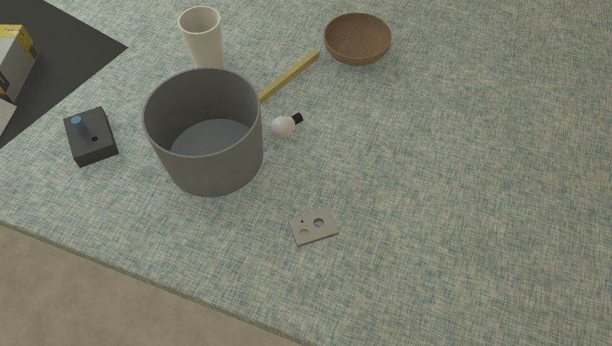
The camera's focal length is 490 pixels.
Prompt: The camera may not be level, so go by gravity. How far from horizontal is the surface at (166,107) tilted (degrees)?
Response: 87

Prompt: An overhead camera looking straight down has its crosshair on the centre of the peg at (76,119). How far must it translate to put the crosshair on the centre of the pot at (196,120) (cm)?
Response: 22.2

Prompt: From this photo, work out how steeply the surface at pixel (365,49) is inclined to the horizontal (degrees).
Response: 0

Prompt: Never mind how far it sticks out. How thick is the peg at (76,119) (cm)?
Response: 1.6

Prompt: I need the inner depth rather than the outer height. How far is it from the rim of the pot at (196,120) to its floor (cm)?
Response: 11.5

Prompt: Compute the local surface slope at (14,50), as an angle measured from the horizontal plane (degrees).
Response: 89

